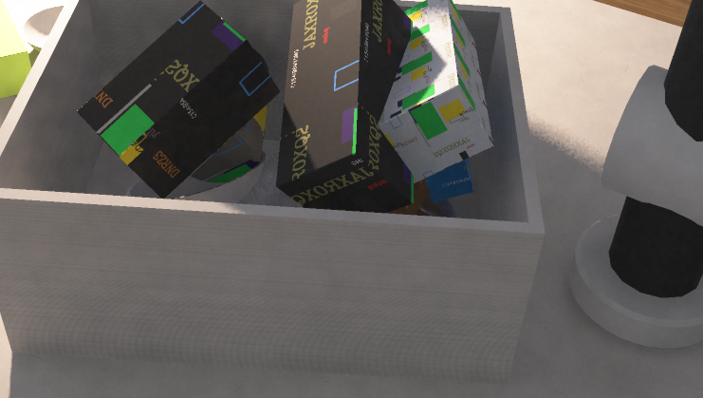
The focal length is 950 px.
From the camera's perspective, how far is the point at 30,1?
116.6 cm

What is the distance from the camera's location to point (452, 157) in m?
0.71

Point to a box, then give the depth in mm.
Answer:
(181,99), 709 mm

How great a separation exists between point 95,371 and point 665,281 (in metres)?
0.47

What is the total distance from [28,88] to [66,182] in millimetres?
125

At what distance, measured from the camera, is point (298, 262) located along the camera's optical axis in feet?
2.25

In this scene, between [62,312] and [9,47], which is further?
[9,47]

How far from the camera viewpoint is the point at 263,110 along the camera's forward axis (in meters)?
0.84

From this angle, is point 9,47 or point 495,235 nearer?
point 495,235

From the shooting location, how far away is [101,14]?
89.2 centimetres

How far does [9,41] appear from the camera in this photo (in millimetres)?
1011

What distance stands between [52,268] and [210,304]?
0.387 feet

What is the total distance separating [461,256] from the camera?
675 millimetres

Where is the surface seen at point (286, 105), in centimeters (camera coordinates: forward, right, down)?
(73.5, -5.0, -7.2)

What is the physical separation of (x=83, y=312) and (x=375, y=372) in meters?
0.23

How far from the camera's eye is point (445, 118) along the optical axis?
692 mm

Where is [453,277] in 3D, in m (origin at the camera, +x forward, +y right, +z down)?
(0.689, 0.073, 0.057)

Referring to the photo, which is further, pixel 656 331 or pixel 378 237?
pixel 656 331
